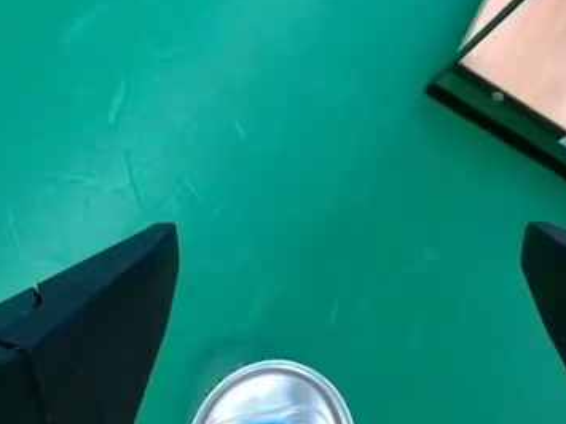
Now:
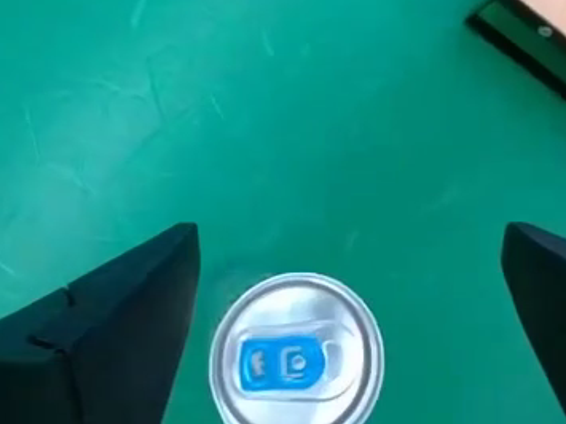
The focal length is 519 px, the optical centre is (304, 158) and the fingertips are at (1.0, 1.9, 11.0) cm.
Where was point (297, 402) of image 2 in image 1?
out of view
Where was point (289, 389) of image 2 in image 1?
out of view
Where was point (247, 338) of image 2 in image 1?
out of view
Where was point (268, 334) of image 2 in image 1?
[241, 423]
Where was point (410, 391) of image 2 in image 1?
out of view
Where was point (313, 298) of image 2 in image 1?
[285, 385]
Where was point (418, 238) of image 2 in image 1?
[401, 302]
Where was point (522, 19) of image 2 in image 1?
[475, 86]
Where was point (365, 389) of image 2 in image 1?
out of view
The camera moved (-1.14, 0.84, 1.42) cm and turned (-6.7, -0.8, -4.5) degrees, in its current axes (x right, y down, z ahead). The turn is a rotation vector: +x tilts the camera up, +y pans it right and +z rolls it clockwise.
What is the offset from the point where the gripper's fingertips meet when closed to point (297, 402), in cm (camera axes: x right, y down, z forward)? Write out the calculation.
Match in image 1: out of view, so can't triangulate
Depth ≈ 16.6 cm
Right of the camera = (x − centre x) × depth / focal length = (297 − 304) × 16.6 / 519 = -0.2 cm
Down from the camera = (y − centre y) × depth / focal length = (402 − 158) × 16.6 / 519 = 7.8 cm
Offset = (right, down, depth) − fingertips = (-0.2, 7.8, 16.6) − (1.0, 1.9, 11.0) = (-1.2, 5.9, 5.6) cm
Between the fingers? no
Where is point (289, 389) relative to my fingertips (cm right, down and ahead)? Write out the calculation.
Match in image 1: out of view, so can't triangulate
Depth ≈ 16.6 cm
Right of the camera = (x − centre x) × depth / focal length = (289 − 304) × 16.6 / 519 = -0.5 cm
Down from the camera = (y − centre y) × depth / focal length = (389 − 158) × 16.6 / 519 = 7.4 cm
Offset = (right, down, depth) − fingertips = (-0.5, 7.4, 16.6) − (1.0, 1.9, 11.0) = (-1.5, 5.5, 5.6) cm
Between the fingers? no
